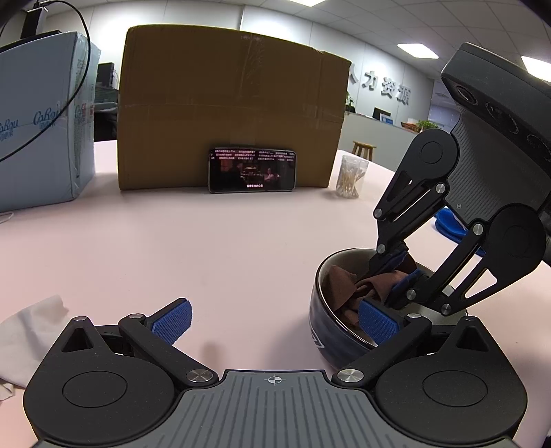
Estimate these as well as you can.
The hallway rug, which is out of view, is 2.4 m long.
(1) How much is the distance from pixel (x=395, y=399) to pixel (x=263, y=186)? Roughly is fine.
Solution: 0.43 m
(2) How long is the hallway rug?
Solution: 2.4 m long.
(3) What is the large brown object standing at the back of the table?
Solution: It looks like a cardboard box.
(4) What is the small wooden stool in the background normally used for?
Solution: It is normally used for sitting on.
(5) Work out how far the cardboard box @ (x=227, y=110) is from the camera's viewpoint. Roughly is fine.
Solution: 0.38 m
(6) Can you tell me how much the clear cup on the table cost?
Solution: No, I can't tell its price from what I see.
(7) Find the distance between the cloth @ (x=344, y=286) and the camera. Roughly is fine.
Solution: 0.17 m
